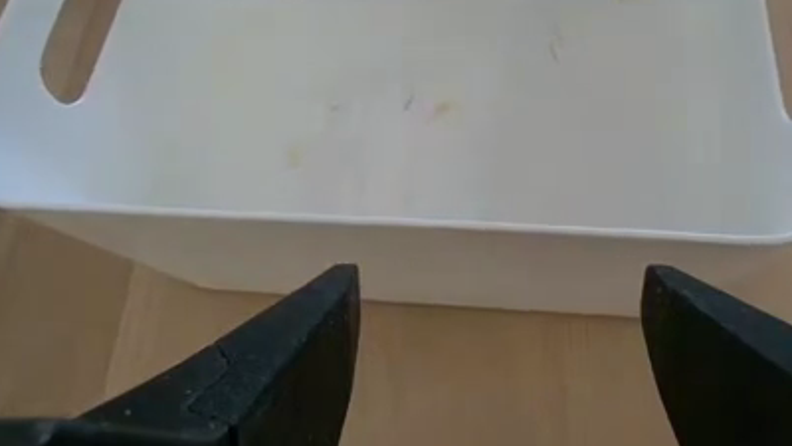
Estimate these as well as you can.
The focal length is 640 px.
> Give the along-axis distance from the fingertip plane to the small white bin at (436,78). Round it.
To be level with the small white bin at (436,78), the gripper must still advance 13 cm.
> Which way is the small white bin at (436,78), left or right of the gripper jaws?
Measured against the claw, the small white bin at (436,78) lies left.
